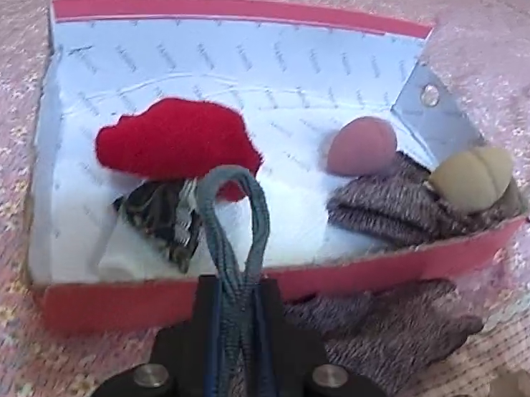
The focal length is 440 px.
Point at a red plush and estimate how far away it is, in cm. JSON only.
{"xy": [179, 138], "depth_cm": 20.1}
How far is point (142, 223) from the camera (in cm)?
22.2
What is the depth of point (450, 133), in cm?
30.3
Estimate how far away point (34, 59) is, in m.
0.381
